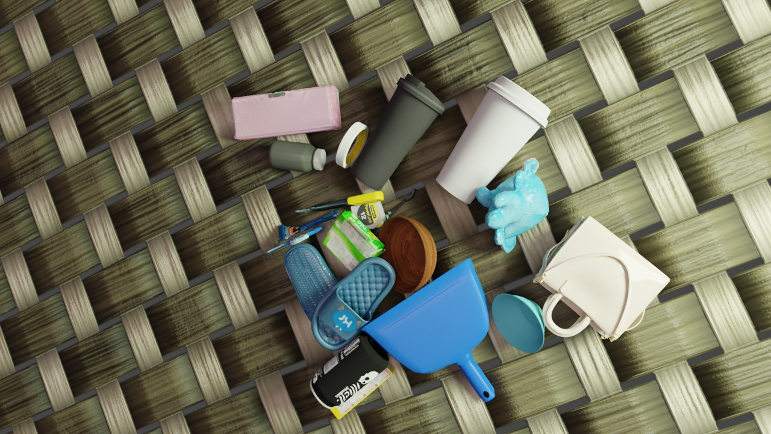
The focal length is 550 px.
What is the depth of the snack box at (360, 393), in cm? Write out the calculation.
Edges: (333, 414), (393, 370)
True span across the line of sight: about 15.2 cm
Span in pixels = sqrt((393 - 333)^2 + (414 - 370)^2) = 74 px
Depth = focal length * true span / span in pixels = 550 * 15.2 / 74 = 113.0 cm
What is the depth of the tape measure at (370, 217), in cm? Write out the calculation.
Edges: (351, 211), (385, 211)
True span across the line of sight: about 6.8 cm
Span in pixels = 385 - 351 = 34 px
Depth = focal length * true span / span in pixels = 550 * 6.8 / 34 = 110.0 cm
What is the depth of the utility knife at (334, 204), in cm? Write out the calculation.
Edges: (295, 211), (384, 195)
True span across the line of sight: about 18.2 cm
Span in pixels = sqrt((384 - 295)^2 + (211 - 195)^2) = 90 px
Depth = focal length * true span / span in pixels = 550 * 18.2 / 90 = 111.2 cm
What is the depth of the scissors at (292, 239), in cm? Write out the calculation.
Edges: (266, 253), (323, 227)
True span across the line of sight: about 12.6 cm
Span in pixels = sqrt((323 - 266)^2 + (253 - 227)^2) = 63 px
Depth = focal length * true span / span in pixels = 550 * 12.6 / 63 = 110.0 cm
